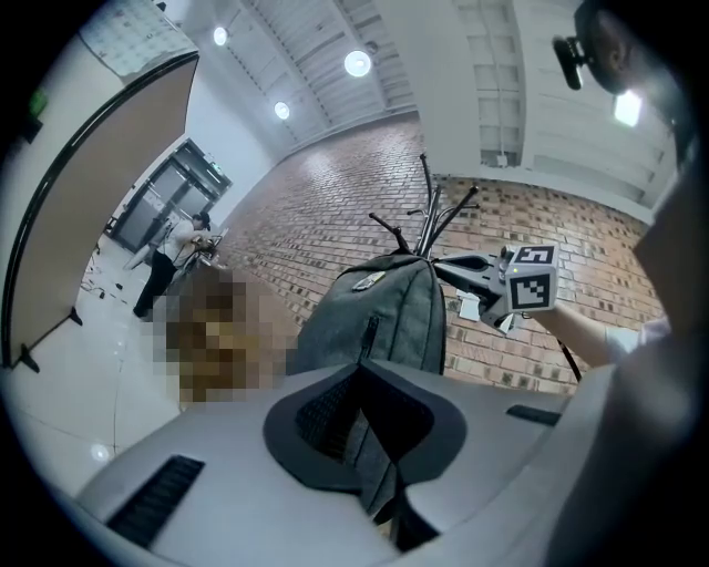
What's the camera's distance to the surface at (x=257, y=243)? 183.5 centimetres or so.
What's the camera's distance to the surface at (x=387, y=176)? 139.7 centimetres or so.
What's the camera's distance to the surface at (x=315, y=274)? 114.9 centimetres or so.
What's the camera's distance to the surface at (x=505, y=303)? 18.3 centimetres or so.
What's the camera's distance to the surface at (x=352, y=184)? 156.9 centimetres or so.
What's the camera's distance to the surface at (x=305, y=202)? 181.1 centimetres or so.
